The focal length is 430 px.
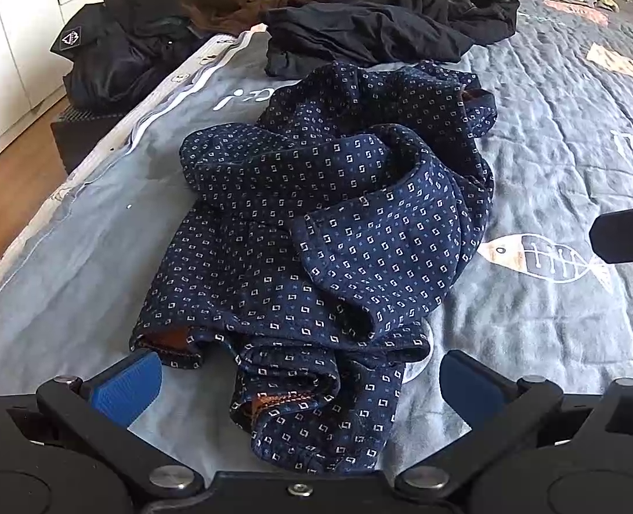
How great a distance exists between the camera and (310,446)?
0.24 metres

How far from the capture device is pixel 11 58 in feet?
4.50

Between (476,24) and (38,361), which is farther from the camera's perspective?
(476,24)

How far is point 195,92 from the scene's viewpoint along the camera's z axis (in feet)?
1.98

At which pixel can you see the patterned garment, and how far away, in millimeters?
[324,236], 285 millimeters

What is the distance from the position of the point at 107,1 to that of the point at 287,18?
2.529 feet

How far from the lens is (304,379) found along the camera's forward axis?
0.27 metres

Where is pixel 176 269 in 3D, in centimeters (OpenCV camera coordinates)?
(-10.8, 1.0, 32.4)

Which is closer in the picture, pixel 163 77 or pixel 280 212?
pixel 280 212

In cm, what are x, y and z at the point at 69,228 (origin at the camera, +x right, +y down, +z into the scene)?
(-25.6, -2.9, 40.0)

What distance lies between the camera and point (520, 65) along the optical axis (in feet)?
2.20

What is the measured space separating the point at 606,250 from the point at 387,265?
0.18m

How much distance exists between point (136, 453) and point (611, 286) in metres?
0.40

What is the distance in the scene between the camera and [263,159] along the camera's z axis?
0.33m

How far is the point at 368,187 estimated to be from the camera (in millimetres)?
315

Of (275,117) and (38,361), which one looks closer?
(38,361)

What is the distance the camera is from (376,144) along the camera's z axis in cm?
31.8

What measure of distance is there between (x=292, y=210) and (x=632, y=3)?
1957mm
